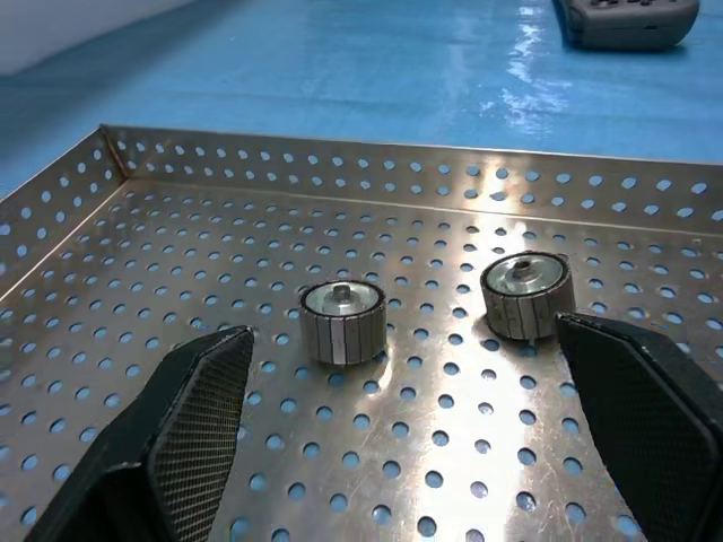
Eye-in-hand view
**closest to cam between pixel x=305, y=351 and pixel x=400, y=105?**
Pixel x=305, y=351 is nearer the lens.

**Camera distance of pixel x=324, y=494?**
Looks like 7 inches.

**How far back from the lens is the rollers at x=342, y=321?**
I'd estimate 8 inches.

**What's the distance from my viewpoint to pixel x=279, y=274?**
It's roughly 10 inches from the lens.

**Pixel x=655, y=396 further away than pixel x=313, y=481? True or false?**
False.

**Is pixel x=381, y=487 nearer than 20 inches to the camera or not? True or false?**
True.

**Now find how far pixel x=305, y=351 is from pixel x=279, y=274.**
Straight line: 2 inches.

